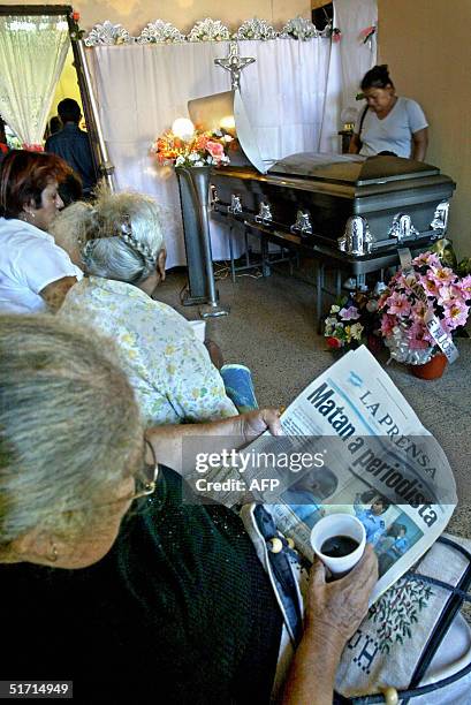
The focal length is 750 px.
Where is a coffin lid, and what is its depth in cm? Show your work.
Location: (351, 168)
Edge pixels: (272, 166), (439, 171)
Size in pixels = √((439 − 272)² + (171 − 166)²) = 167 px
Physical size ≈ 96.8 cm
Distance = focal length × physical size / size in pixels = 750 × 96.8 / 167 = 434.7 cm
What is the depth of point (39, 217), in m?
3.472
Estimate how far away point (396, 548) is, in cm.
227.6
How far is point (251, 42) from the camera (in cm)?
594.6
